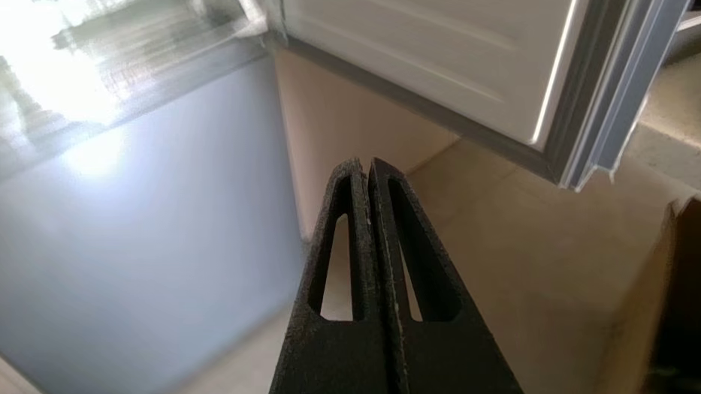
Of the spot at pixel (502, 187) and the open door at (443, 16), the one nearer the lens is the open door at (443, 16).
From the lens, the spot at pixel (541, 337) is about 123 centimetres away.
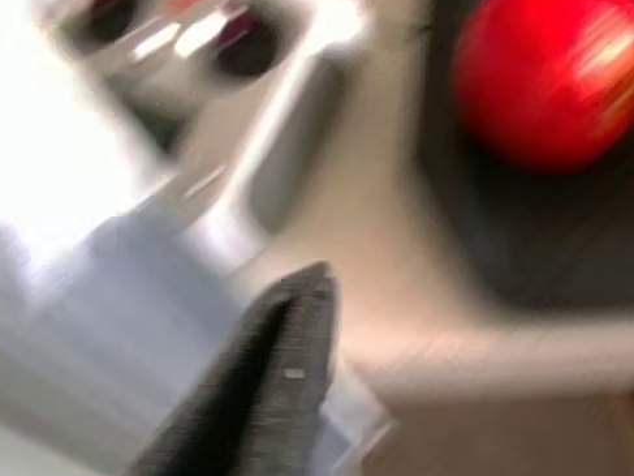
Of the spot at pixel (323, 240) and the spot at pixel (604, 327), the one nearer the lens is the spot at pixel (604, 327).
From the lens, the spot at pixel (379, 380) is about 38 centimetres away.
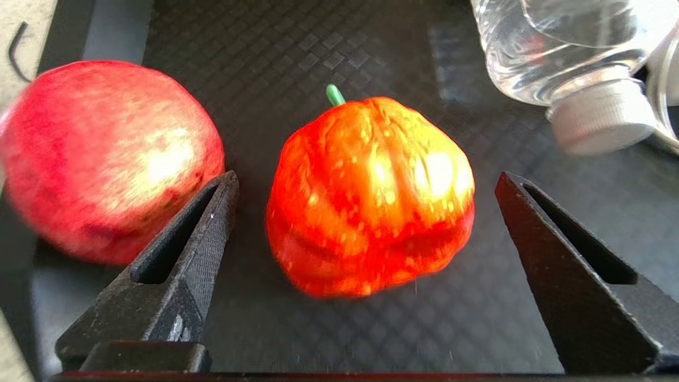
Of the red apple-like fruit at (106, 159) and the dark textured tray at (345, 52), the one nearer the lens is the red apple-like fruit.
From the lens, the spot at pixel (410, 37) is about 20 centimetres away.
